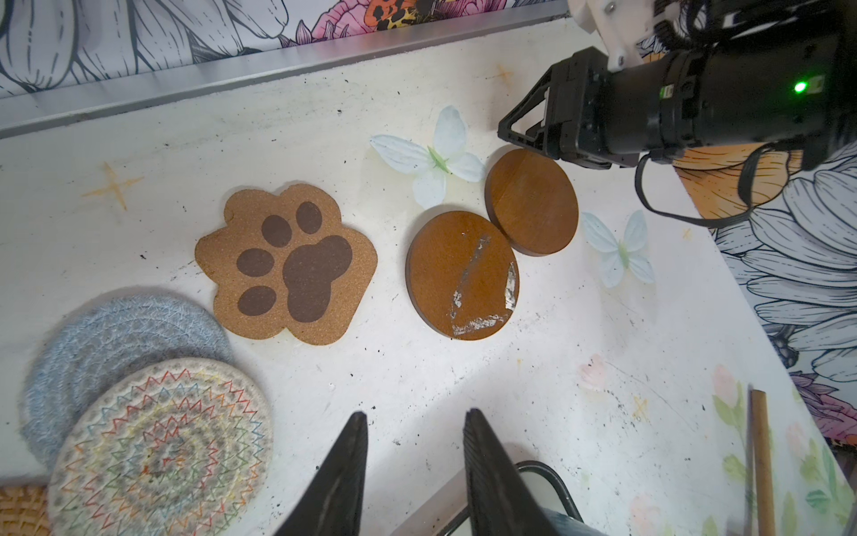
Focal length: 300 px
- depth to the back wall rail near (278, 69): 28.3 centimeters.
- object width the paw near (287, 265): 11.5 centimeters.
- deeper object, the scratched brown disc near (463, 274) vs the paw near (287, 265): The scratched brown disc.
- viewer distance to the zigzag-stitched round near (162, 445): 18.0 centimeters.
